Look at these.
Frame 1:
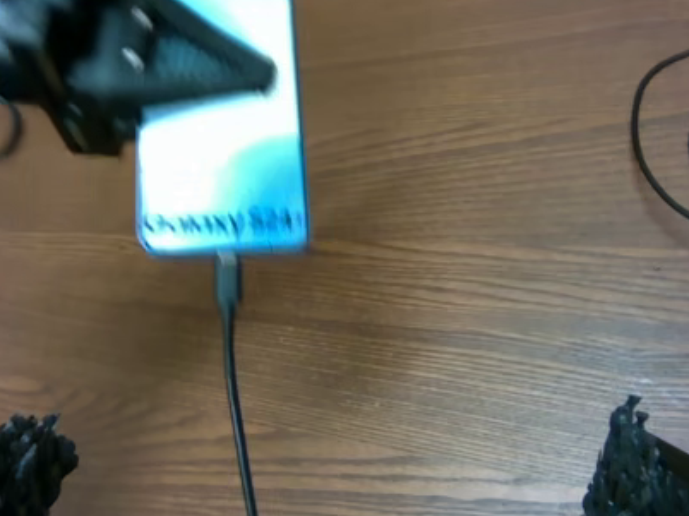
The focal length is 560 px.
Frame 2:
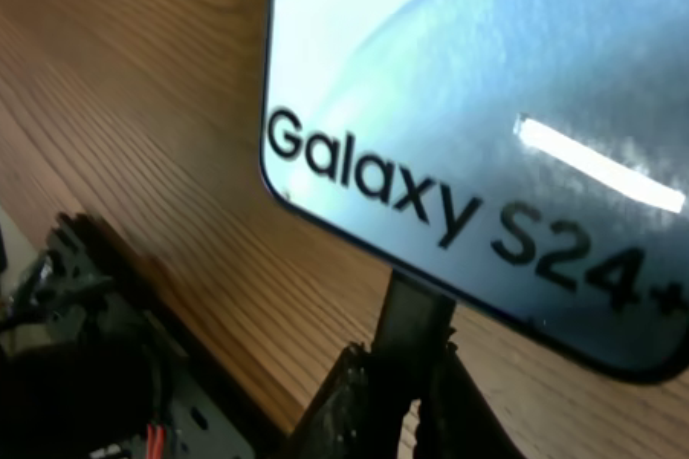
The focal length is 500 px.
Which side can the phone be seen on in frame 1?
left
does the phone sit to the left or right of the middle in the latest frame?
right
